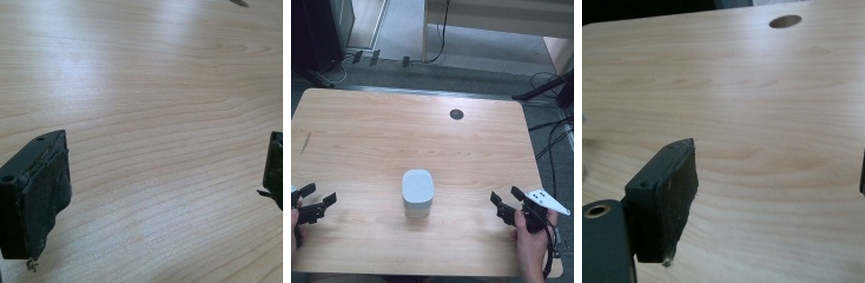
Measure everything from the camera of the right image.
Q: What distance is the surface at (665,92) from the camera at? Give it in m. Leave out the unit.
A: 0.315
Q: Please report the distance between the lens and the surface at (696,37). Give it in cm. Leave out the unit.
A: 42.5
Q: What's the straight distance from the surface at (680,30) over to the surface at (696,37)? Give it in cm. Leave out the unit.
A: 6.4
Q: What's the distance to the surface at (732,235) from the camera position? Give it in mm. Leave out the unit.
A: 157
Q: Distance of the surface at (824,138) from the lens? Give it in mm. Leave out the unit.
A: 188
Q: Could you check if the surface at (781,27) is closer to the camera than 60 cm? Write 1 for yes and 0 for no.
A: 1
